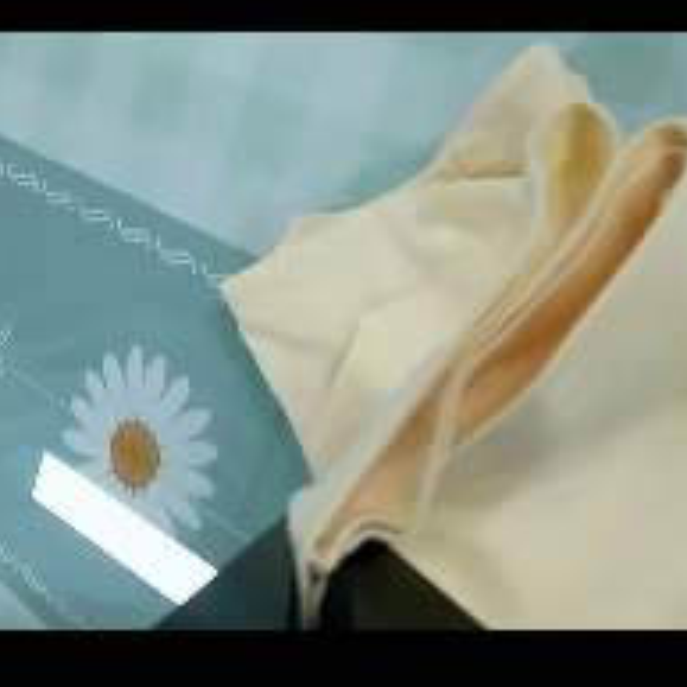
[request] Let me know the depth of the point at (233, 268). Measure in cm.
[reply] About 44.8 cm.
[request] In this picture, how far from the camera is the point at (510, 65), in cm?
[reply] Depth: 35.7 cm.
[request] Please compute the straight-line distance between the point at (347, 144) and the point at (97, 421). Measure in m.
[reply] I get 0.236 m.
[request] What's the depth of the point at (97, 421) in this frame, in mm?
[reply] It's about 505 mm away.
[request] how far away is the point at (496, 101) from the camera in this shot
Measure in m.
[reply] I'd say 0.358 m.
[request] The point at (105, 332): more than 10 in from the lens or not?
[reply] yep
